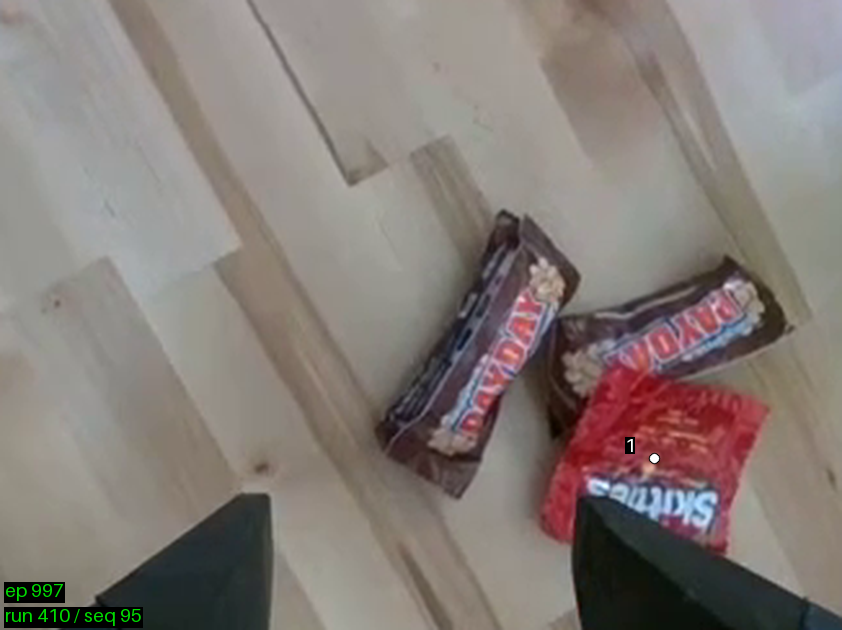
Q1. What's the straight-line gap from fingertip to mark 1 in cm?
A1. 23.2 centimeters

